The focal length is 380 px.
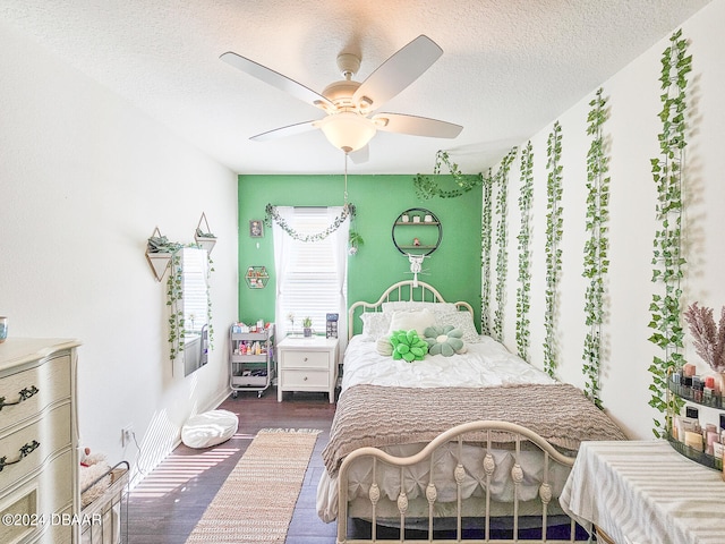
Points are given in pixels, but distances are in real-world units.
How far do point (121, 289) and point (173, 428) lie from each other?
132 cm

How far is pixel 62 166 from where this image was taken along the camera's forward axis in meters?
1.92

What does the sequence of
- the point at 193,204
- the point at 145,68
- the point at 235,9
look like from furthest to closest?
the point at 193,204 > the point at 145,68 > the point at 235,9

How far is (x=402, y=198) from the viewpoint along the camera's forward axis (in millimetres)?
4352

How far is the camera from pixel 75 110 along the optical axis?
2.01m

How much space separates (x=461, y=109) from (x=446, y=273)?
2.16m

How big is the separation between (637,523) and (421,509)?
946 mm

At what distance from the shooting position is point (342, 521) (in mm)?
1765

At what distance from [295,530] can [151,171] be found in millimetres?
2502

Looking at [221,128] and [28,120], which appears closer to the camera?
[28,120]

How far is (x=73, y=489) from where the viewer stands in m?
1.43

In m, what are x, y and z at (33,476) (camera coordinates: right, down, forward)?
(-1.09, 0.68, 1.25)

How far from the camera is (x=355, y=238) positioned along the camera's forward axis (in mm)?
4352

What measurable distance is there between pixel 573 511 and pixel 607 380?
0.86 metres

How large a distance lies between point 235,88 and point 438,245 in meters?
2.77

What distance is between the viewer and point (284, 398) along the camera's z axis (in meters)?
4.07

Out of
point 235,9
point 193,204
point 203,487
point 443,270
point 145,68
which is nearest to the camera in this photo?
point 235,9

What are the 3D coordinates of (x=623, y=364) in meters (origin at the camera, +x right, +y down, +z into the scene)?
(1.37, 0.48, 1.99)

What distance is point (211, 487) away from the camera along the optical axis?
250cm

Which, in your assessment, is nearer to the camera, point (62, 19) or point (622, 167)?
point (62, 19)

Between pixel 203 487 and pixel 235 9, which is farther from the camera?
pixel 203 487

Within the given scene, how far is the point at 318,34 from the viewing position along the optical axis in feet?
5.54

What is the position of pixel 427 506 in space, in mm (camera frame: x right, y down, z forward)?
(322, 1157, 1871)
